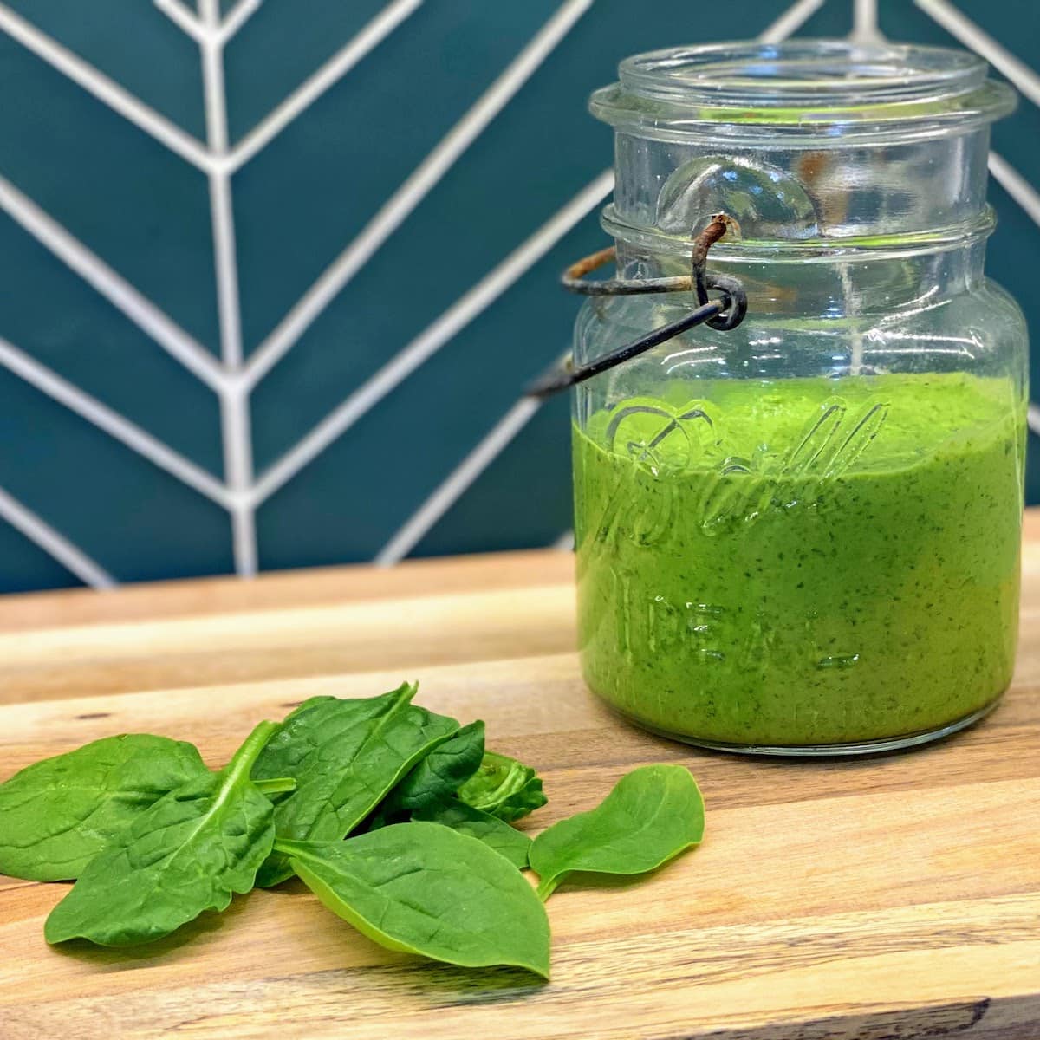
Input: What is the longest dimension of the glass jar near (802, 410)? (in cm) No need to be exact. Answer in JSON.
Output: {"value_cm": 13}
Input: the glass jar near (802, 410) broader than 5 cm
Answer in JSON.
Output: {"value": true}
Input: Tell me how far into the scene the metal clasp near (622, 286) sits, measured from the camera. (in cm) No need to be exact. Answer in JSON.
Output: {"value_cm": 42}
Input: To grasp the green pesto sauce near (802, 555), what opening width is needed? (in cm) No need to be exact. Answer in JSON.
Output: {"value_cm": 8}
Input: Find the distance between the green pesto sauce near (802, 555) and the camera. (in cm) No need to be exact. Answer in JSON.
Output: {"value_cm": 42}
